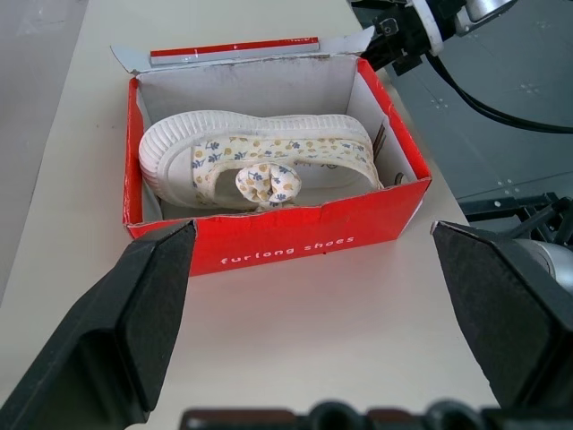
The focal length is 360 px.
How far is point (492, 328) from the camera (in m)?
0.075
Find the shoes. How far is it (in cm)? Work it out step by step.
Location: (260, 165)
Edges: (139, 157), (373, 164)
Apparent span = √((373 - 139)² + (164 - 157)²) = 234 px
Physical span ≈ 17.9 cm
Depth = focal length × physical span / apparent span = 360 × 17.9 / 234 = 27.5 cm
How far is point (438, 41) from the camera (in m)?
0.333
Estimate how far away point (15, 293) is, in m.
0.264
